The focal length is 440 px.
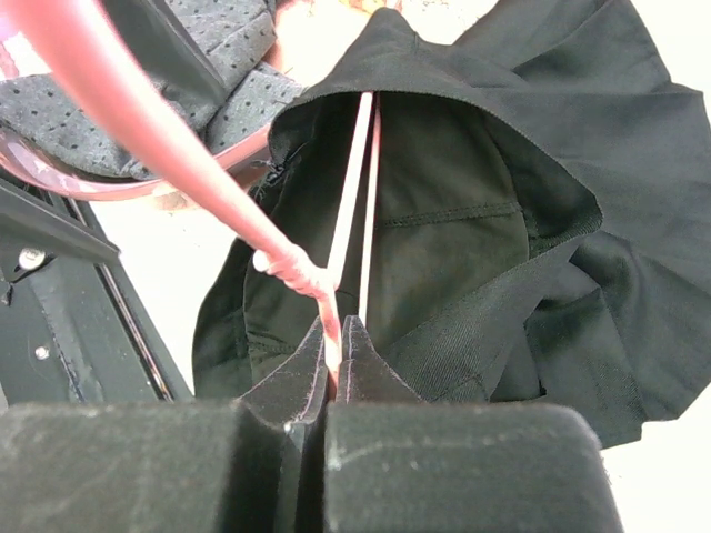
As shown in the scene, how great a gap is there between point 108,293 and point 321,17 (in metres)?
0.343

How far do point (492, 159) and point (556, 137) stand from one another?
143 millimetres

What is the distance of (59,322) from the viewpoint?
1.315 feet

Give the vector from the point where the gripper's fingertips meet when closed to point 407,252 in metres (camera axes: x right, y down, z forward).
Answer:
(0.035, -0.029, 0.110)

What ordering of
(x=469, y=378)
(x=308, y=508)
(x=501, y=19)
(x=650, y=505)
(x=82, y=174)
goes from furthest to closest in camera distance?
(x=501, y=19) → (x=82, y=174) → (x=650, y=505) → (x=469, y=378) → (x=308, y=508)

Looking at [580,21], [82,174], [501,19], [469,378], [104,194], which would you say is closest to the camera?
[469,378]

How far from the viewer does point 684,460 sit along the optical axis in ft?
0.869

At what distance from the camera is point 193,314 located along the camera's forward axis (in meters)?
0.373

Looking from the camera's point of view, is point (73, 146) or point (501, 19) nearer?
point (73, 146)

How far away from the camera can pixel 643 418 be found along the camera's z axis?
0.276m

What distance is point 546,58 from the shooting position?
361mm

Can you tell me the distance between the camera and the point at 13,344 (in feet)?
1.321

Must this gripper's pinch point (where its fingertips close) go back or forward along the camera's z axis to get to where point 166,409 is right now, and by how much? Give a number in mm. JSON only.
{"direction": "back", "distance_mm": 115}

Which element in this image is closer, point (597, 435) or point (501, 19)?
point (597, 435)

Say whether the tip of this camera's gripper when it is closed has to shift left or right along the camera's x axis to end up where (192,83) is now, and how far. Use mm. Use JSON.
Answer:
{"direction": "left", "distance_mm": 64}

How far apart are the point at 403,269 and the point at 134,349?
0.858 ft

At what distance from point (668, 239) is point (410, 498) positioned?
0.354 m

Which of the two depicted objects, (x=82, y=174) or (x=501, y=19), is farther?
(x=501, y=19)

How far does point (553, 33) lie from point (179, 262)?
1.249ft

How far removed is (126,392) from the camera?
0.366 meters

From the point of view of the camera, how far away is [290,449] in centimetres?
4.7

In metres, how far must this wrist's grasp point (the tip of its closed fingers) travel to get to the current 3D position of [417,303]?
0.111

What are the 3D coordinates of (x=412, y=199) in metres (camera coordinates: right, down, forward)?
(0.032, -0.041, 0.256)

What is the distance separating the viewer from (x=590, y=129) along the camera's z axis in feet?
1.121

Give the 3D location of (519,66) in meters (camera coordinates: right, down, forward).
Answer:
(0.137, -0.173, 0.369)

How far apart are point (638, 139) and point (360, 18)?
27.8 centimetres

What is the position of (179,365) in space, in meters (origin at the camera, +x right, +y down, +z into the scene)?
(-0.149, 0.081, 0.361)
